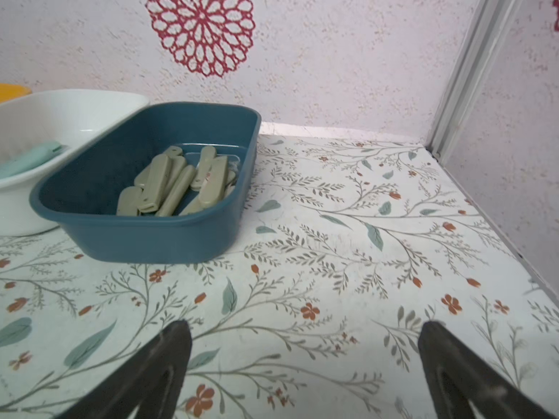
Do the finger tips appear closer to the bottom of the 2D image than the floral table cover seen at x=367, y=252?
yes
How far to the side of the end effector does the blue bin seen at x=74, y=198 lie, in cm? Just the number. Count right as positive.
-21.5
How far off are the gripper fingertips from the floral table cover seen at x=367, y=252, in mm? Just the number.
177
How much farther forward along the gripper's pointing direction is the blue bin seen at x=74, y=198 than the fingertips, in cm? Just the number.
13.6
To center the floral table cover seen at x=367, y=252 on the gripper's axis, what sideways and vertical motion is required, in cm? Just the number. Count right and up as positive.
6.5, -7.5
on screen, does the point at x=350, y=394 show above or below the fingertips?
below
